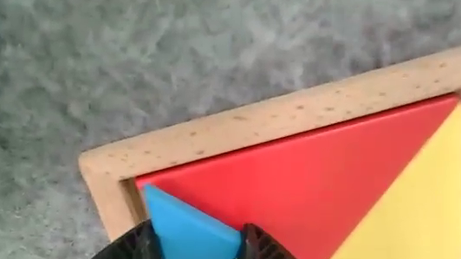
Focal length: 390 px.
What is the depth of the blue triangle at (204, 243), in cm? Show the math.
Actual size ≈ 2.4 cm
Edges: (163, 255), (240, 234)
Apparent size = √((240 - 163)² + (255 - 234)²) = 80 px
Distance = focal length × actual size / apparent size = 390 × 2.4 / 80 = 11.7 cm
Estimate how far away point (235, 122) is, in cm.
11.2
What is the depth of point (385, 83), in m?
0.11
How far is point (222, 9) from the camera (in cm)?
10.7
